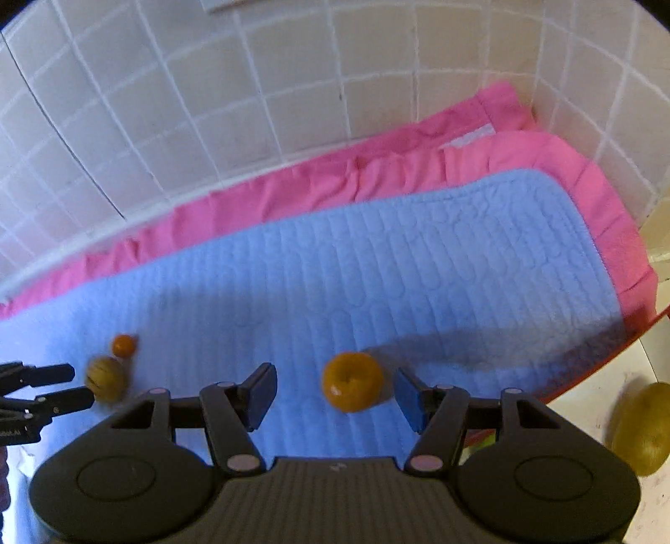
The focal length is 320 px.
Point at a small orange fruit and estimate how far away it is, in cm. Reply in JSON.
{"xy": [352, 380], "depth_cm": 18.7}
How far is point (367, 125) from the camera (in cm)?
28.9
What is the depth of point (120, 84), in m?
0.189
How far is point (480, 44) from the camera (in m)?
0.206
